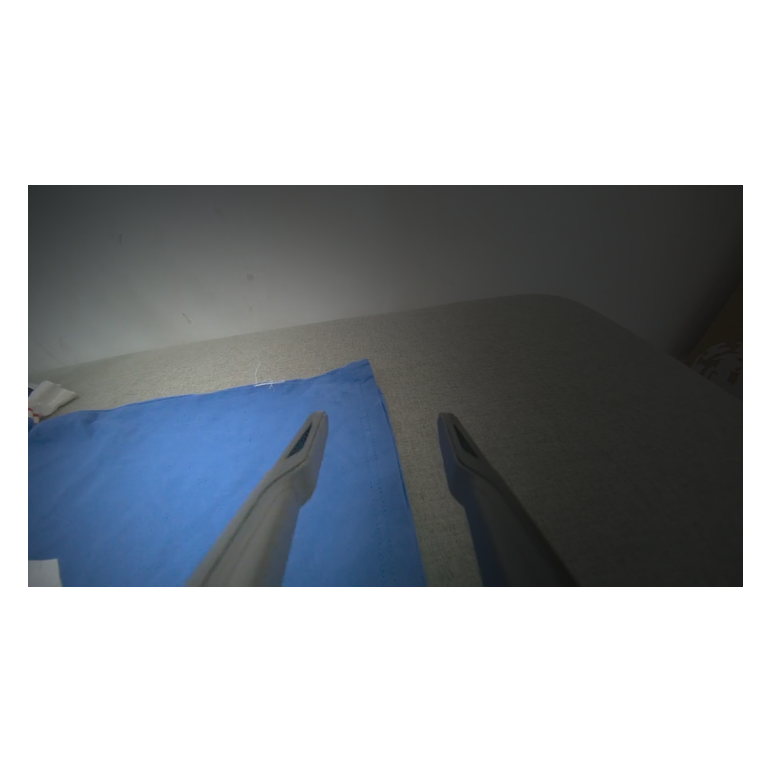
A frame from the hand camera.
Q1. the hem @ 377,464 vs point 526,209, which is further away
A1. point 526,209

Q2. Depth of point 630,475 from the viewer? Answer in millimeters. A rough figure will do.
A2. 154 millimeters

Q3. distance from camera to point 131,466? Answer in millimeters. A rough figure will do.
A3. 189 millimeters

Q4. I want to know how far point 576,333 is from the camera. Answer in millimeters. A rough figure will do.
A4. 273 millimeters

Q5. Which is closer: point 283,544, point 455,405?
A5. point 283,544

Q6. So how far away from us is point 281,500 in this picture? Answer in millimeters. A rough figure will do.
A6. 71 millimeters

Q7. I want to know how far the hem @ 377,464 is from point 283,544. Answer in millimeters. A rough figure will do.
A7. 104 millimeters

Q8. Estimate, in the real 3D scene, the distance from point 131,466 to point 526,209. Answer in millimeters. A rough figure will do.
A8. 550 millimeters

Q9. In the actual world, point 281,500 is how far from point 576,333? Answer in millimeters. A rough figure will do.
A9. 310 millimeters

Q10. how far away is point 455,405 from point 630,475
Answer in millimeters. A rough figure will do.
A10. 109 millimeters

